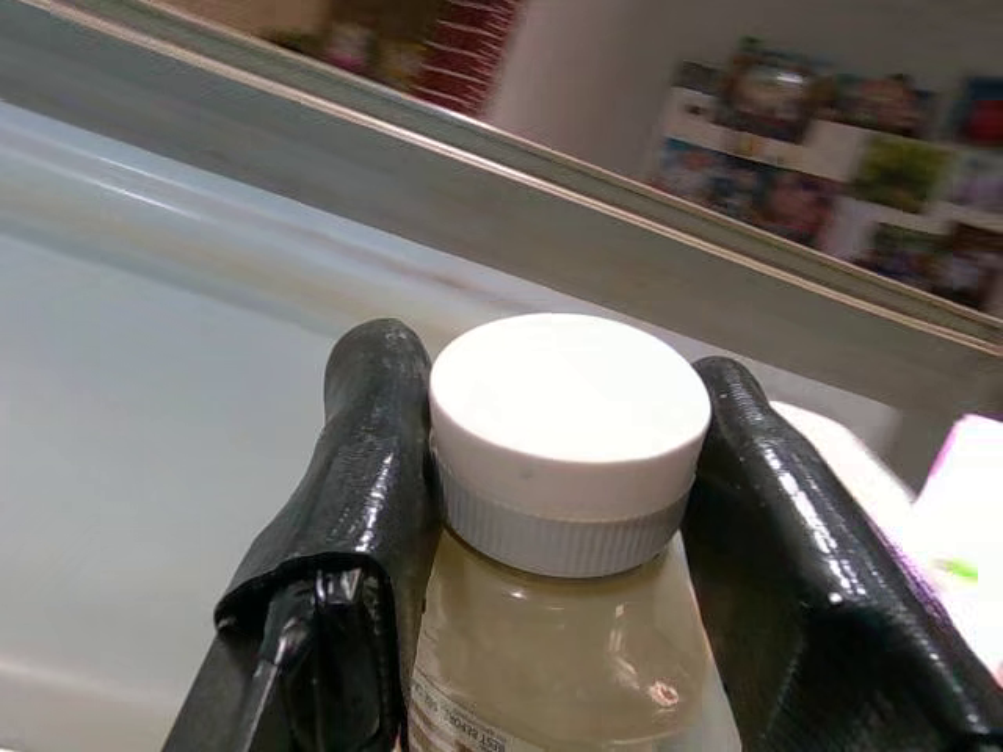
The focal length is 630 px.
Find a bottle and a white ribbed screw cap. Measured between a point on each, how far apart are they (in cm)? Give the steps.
Bottle: at (555, 627), depth ≈ 7.8 cm
White ribbed screw cap: at (569, 423), depth ≈ 7.0 cm
Difference across the image ≈ 2.6 cm
Depth difference = 7.8 - 7.0 = 0.8 cm
Total distance = sqrt(difference across the image^2 + depth difference^2) = sqrt(2.6^2 + 0.8^2) = 2.7 cm
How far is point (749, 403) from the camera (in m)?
0.076
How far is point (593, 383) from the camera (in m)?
0.078
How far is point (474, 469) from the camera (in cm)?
7.0
